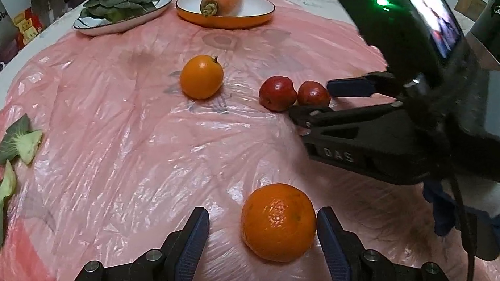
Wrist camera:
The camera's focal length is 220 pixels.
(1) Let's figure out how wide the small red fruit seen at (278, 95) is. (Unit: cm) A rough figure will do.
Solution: 3 cm
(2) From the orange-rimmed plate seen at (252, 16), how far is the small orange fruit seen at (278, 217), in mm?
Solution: 298 mm
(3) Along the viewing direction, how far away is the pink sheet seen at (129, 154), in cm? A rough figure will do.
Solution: 14 cm
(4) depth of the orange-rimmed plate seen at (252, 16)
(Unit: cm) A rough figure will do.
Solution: 29 cm
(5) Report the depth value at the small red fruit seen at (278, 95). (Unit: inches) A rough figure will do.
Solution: 7 in
